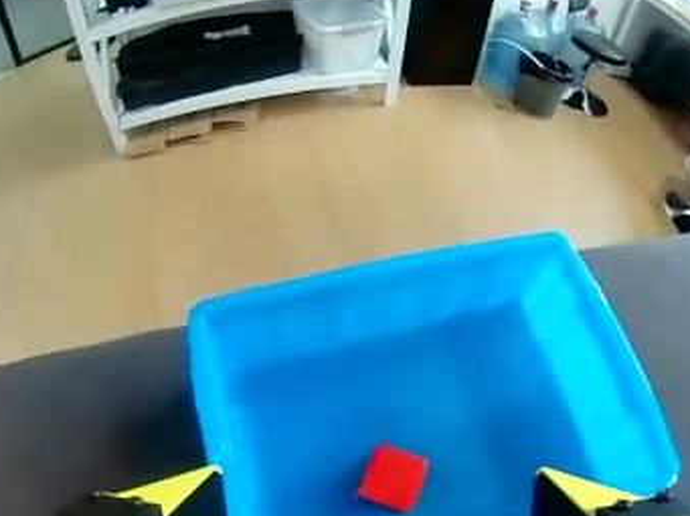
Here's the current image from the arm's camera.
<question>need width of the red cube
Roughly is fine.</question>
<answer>1 in</answer>
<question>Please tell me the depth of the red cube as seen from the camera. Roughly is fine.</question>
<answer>8 in</answer>
